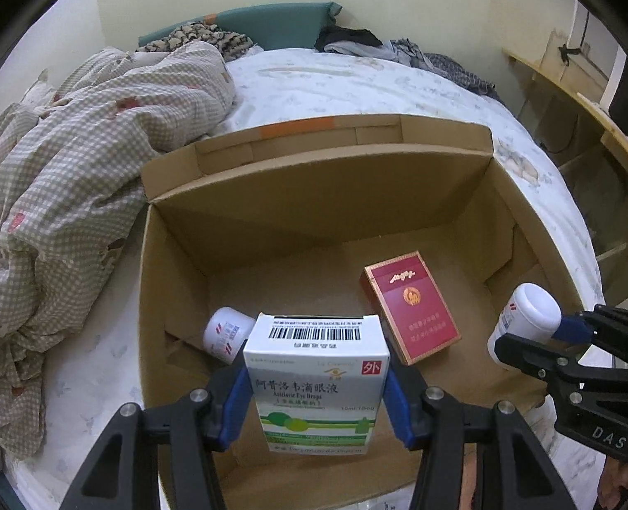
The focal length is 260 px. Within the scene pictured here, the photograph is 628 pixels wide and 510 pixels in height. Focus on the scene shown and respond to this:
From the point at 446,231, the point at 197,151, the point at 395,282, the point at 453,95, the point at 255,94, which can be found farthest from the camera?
the point at 453,95

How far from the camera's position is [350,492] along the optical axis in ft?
0.251

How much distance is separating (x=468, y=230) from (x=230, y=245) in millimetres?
234

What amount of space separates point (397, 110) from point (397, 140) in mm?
148

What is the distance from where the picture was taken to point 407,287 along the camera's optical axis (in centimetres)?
19.3

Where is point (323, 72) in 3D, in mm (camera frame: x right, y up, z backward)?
(23, 476, -537)

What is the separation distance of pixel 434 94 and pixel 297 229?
56.8cm

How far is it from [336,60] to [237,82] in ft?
1.022

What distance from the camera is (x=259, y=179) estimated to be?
15.5cm

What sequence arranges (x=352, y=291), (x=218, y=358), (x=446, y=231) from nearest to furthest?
(x=218, y=358) → (x=352, y=291) → (x=446, y=231)

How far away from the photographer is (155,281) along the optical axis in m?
0.127

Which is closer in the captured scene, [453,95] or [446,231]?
[446,231]

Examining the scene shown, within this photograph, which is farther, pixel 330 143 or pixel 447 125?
pixel 330 143

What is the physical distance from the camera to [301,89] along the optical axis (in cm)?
46.0

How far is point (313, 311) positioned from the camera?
0.207 metres

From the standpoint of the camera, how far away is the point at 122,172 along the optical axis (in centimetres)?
17.5

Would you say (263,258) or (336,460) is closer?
(336,460)

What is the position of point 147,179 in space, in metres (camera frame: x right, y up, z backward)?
(-0.116, 0.055, -0.146)

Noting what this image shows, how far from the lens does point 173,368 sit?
11.7cm

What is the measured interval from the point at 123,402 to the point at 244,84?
63.8 centimetres

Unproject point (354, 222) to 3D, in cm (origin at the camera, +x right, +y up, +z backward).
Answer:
(3.5, 2.8, -21.9)

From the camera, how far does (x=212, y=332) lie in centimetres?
16.0

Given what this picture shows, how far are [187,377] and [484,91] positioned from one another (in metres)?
0.956
